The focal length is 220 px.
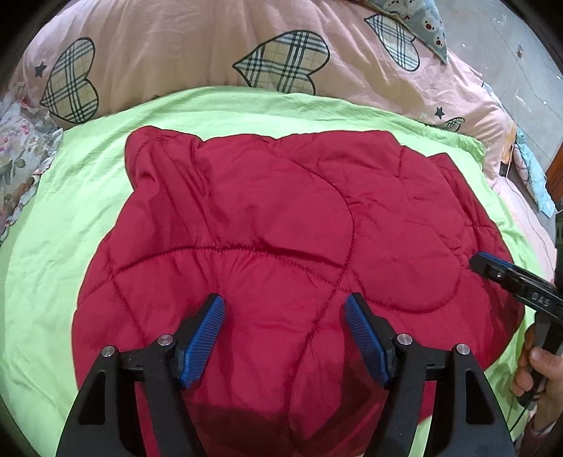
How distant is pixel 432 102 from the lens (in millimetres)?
424

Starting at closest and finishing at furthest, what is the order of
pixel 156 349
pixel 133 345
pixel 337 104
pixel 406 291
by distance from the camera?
pixel 156 349 → pixel 133 345 → pixel 406 291 → pixel 337 104

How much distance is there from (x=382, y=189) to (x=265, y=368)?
154 millimetres

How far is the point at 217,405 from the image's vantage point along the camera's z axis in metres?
0.079

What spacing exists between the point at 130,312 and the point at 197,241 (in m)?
0.060

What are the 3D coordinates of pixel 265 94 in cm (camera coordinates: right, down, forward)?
(-3.6, -28.3, 35.9)

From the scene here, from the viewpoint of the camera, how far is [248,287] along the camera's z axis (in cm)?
11.4

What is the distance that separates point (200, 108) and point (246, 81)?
0.363ft

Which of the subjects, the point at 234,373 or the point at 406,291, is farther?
the point at 406,291

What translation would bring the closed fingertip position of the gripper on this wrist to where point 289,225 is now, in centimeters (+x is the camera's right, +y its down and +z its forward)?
(0.4, -4.3, 0.4)

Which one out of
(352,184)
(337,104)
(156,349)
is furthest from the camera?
(337,104)

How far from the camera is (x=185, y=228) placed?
128mm

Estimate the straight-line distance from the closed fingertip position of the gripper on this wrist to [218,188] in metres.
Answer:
0.084

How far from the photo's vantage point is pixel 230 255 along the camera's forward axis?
0.124 meters

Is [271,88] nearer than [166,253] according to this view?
No

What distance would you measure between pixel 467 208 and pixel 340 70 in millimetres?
370

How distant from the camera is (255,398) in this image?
83 millimetres

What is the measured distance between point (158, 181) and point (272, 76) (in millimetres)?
363

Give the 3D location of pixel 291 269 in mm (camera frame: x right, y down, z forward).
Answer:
(4, 18, 122)

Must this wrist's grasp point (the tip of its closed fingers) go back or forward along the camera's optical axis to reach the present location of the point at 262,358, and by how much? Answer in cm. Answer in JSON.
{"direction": "back", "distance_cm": 3.7}

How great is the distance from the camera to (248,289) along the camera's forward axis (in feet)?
0.370

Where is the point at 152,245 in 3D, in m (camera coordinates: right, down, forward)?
(-0.080, 0.004, 0.116)

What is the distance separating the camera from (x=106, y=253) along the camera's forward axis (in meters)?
0.109

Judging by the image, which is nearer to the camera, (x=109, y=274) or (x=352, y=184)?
(x=109, y=274)

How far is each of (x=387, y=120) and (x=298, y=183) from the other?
1.473ft

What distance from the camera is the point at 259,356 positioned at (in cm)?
9.4

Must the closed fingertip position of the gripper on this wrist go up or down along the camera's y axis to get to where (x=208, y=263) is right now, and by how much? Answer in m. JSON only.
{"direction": "up", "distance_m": 0.020}
